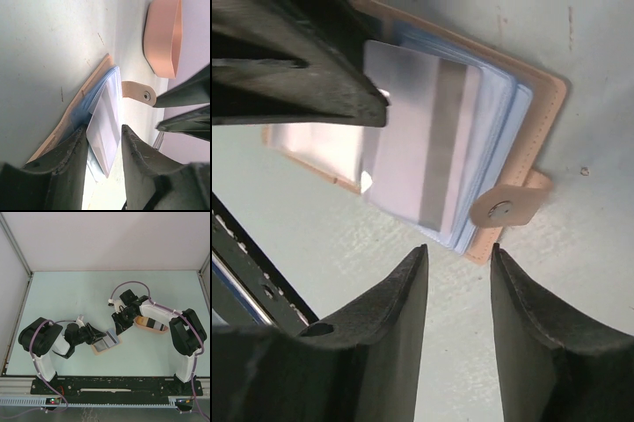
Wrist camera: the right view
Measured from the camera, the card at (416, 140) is 0.182 metres away.
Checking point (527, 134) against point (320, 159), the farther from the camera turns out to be point (320, 159).
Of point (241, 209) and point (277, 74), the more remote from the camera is point (241, 209).
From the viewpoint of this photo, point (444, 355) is 0.259 metres away.
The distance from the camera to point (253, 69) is 0.149 metres.
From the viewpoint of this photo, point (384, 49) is 0.169 metres away.
